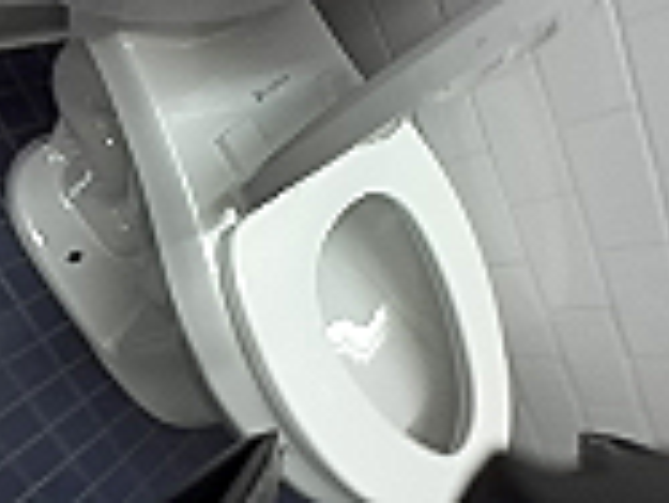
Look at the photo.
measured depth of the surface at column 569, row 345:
0.646 m
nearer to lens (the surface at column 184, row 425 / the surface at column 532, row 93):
the surface at column 532, row 93
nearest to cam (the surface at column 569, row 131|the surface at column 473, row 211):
the surface at column 569, row 131
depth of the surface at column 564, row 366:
0.663 m
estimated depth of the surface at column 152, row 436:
0.726 m
